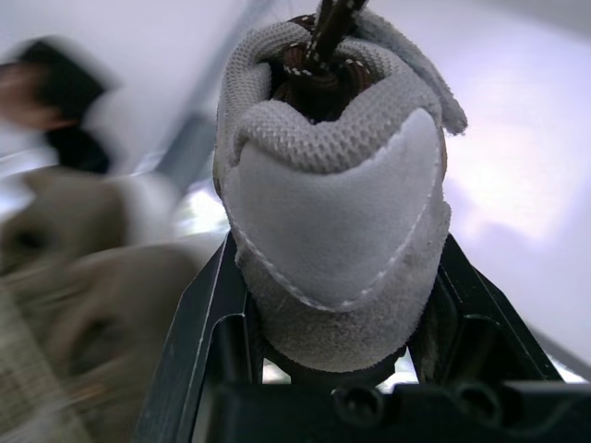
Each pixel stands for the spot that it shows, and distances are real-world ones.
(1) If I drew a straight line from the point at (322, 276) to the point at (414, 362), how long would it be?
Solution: 3.1 centimetres
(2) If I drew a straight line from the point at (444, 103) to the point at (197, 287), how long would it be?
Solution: 5.9 centimetres
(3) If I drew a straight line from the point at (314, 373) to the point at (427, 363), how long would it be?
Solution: 2.1 centimetres
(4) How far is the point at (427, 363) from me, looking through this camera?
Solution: 6.8 centimetres
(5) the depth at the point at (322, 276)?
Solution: 5.9 centimetres
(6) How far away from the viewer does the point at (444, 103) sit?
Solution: 6.8 centimetres
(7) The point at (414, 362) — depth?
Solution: 7.3 centimetres
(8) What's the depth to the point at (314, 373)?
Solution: 7.0 centimetres
